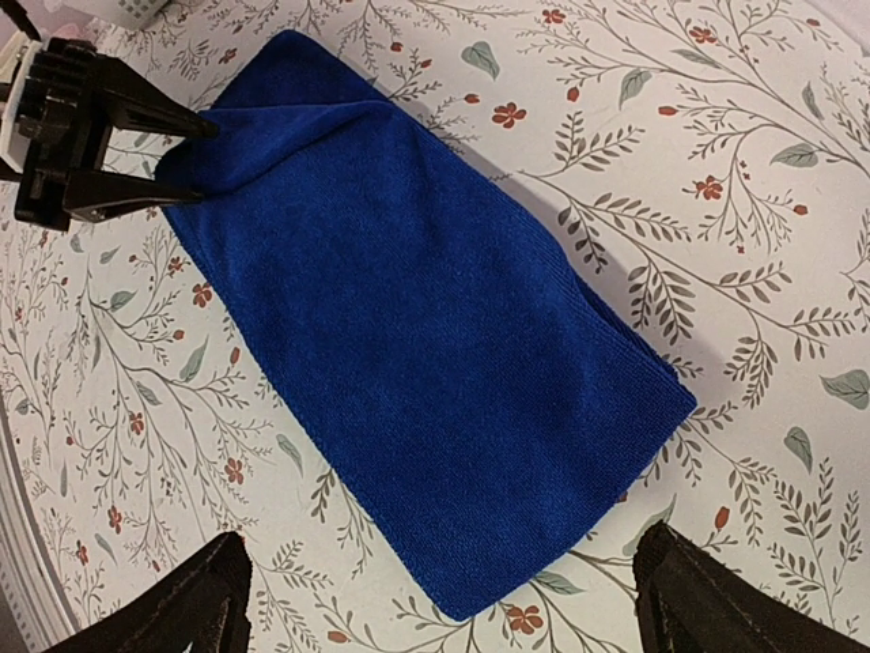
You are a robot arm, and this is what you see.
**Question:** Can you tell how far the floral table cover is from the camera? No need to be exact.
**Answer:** roughly 196 mm

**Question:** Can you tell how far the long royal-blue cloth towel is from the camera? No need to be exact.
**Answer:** roughly 189 mm

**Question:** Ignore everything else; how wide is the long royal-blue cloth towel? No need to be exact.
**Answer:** roughly 139 mm

